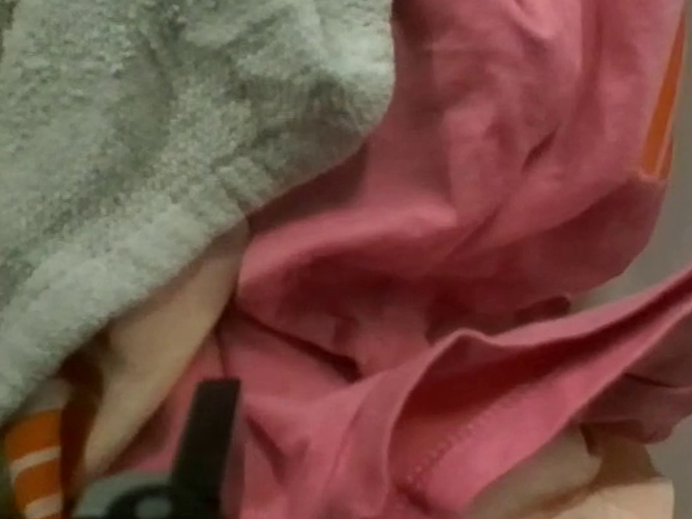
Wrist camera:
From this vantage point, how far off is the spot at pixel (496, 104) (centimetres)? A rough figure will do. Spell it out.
Twenty centimetres.
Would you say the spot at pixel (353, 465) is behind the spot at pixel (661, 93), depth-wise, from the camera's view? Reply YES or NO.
NO.
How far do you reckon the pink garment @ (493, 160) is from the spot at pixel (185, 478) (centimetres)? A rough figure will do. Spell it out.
Eleven centimetres.
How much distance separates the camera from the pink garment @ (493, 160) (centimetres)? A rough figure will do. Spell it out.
Twenty-one centimetres.
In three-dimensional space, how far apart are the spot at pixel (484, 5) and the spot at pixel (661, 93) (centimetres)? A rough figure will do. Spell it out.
Six centimetres.
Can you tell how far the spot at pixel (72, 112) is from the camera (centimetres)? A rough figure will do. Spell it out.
Twenty centimetres.
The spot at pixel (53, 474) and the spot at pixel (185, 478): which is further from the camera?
The spot at pixel (53, 474).
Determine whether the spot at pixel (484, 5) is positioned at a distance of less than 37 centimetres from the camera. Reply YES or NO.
YES.
